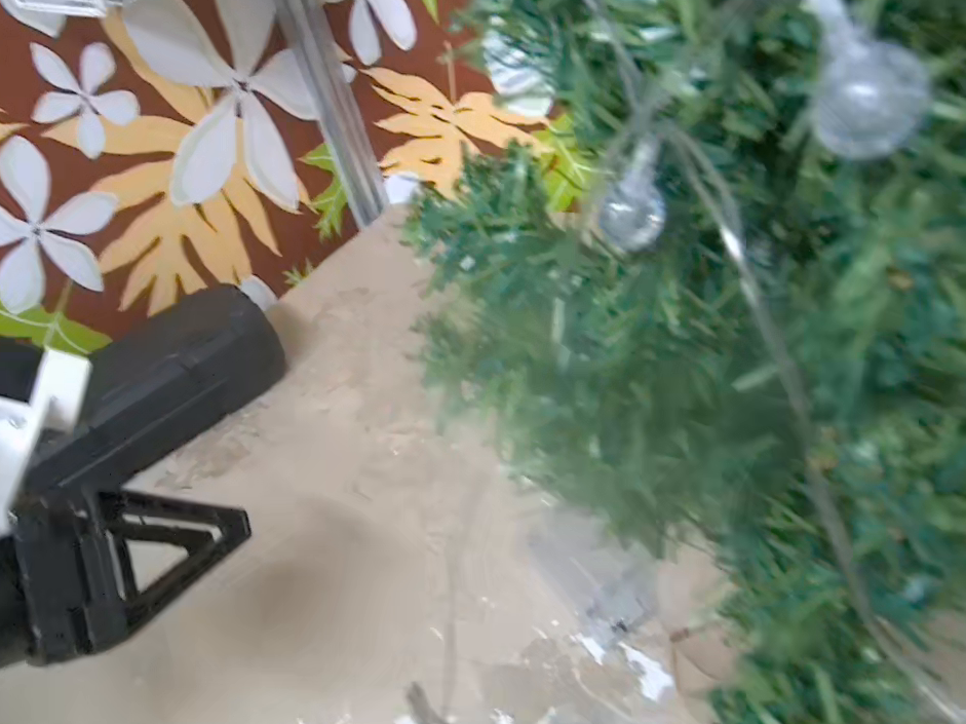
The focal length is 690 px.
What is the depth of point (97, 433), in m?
0.587
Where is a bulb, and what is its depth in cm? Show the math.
Position in the image: (874, 86)
Endpoints: (816, 87), (925, 115)
Size in the image = √((925 - 816)² + (115 - 87)²) = 113 px
Physical size ≈ 1.8 cm
Depth = focal length × physical size / size in the image = 690 × 1.8 / 113 = 11.0 cm
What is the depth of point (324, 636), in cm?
42.5
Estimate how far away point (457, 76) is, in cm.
72.4
